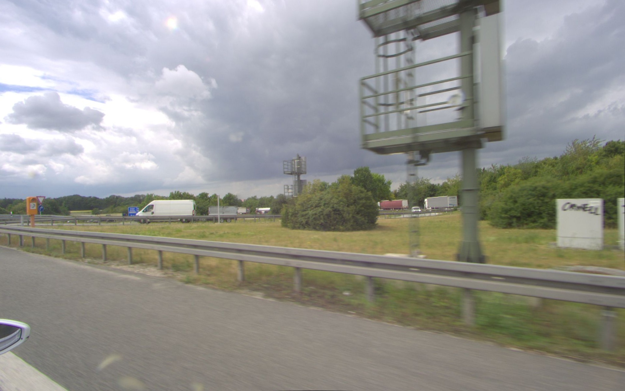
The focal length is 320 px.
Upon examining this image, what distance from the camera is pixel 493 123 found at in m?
4.78

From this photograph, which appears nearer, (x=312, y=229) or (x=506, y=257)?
(x=506, y=257)

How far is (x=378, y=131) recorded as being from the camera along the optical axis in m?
6.62

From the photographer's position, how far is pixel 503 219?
21701 millimetres

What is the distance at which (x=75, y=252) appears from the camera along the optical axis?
10.2 m

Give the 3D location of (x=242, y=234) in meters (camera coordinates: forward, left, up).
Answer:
(16.73, 3.69, -1.65)

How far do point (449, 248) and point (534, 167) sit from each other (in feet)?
257

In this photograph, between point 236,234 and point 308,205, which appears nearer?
point 236,234

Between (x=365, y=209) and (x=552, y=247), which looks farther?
(x=365, y=209)

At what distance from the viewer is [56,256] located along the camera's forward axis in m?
9.52

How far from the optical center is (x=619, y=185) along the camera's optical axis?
19.9 metres

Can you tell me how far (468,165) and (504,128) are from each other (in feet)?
2.58

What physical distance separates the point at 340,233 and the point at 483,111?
592 inches

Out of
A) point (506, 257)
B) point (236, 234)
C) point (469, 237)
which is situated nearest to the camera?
point (469, 237)

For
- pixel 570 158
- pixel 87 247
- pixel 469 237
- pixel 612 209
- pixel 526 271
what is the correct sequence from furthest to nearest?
1. pixel 570 158
2. pixel 612 209
3. pixel 87 247
4. pixel 526 271
5. pixel 469 237

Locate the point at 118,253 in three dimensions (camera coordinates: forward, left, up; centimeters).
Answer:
(975, 593, -152)

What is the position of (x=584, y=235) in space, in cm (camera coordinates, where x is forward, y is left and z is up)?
(1188, -1008, -120)

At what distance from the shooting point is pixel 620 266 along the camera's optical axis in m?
7.77

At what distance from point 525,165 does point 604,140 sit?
19.6m

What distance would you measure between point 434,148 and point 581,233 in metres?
10.1

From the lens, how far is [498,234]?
59.1 feet

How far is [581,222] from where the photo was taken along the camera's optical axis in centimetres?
1192

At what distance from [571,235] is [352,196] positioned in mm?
12955
